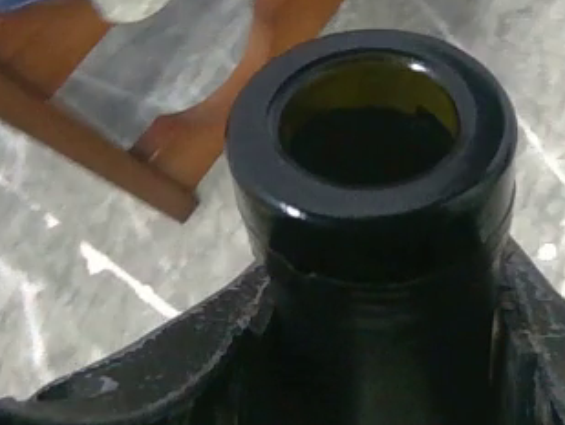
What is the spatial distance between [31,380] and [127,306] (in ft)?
0.19

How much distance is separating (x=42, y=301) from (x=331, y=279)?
360 mm

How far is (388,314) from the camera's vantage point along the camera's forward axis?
101 mm

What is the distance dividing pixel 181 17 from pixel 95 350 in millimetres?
185

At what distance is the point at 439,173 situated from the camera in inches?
3.62

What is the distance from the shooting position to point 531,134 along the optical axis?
0.36m

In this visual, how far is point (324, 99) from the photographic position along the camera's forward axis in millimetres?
108

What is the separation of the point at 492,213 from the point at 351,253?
0.72 inches

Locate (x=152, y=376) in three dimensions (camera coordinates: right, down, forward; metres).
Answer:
(-0.012, 0.016, 0.085)

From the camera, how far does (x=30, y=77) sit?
30.5 centimetres

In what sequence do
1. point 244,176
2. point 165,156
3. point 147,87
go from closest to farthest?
point 244,176
point 165,156
point 147,87

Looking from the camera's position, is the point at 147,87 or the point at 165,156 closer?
the point at 165,156

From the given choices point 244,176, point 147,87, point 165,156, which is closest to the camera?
point 244,176

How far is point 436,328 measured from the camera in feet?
0.31

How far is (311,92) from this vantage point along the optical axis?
10.7 centimetres

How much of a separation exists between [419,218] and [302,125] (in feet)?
0.08

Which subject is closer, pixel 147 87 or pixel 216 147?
pixel 216 147

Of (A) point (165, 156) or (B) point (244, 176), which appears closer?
(B) point (244, 176)

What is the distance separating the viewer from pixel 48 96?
1.032 feet

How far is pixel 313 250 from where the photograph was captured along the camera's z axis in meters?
0.10

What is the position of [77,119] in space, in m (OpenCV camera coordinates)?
(-0.078, -0.037, 0.330)

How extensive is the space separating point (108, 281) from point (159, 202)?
5.5 centimetres

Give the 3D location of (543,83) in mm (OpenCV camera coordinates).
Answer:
(126, -62, 362)
